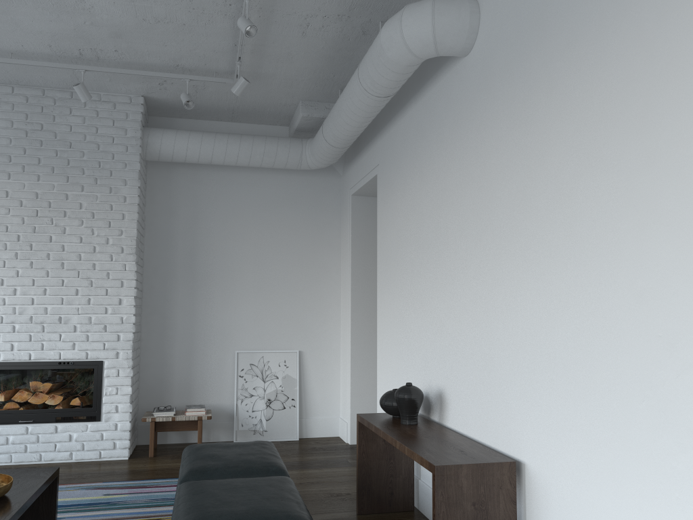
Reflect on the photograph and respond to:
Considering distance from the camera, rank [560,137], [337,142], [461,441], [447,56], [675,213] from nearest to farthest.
[675,213] → [560,137] → [461,441] → [447,56] → [337,142]

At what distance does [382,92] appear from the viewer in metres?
3.91

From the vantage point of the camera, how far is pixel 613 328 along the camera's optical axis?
6.85ft

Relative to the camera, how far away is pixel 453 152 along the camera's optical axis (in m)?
3.50

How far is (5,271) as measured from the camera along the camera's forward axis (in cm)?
506

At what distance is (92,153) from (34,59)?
2.92 feet

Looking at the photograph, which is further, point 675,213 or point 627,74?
point 627,74

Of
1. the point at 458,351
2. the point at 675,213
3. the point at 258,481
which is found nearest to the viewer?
the point at 675,213

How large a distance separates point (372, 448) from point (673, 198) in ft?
8.41

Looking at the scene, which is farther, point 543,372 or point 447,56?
point 447,56

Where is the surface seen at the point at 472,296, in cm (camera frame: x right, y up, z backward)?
(67, -20, -321)

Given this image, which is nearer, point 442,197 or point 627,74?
point 627,74

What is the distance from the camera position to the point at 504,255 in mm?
2867

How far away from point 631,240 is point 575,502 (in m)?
1.02

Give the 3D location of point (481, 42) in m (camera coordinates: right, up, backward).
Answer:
(0.71, 1.15, -3.17)

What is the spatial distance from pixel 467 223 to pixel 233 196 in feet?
11.2

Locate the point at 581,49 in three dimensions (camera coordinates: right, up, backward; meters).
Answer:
(0.91, 0.81, -2.31)

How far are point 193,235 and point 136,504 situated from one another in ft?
9.20

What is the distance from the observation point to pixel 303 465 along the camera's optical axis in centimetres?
499

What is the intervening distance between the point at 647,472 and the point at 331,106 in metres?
4.42

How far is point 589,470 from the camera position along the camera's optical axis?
220cm

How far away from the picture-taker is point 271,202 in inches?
245

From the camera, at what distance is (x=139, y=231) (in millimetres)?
5516
